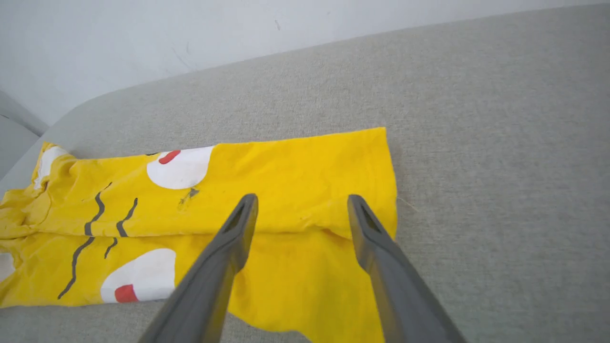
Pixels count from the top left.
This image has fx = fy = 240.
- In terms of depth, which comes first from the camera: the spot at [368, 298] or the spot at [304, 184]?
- The spot at [368, 298].
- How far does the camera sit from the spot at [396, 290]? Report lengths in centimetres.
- 6cm.
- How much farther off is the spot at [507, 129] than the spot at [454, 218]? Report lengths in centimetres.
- 3cm.
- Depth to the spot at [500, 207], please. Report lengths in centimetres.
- 14cm.
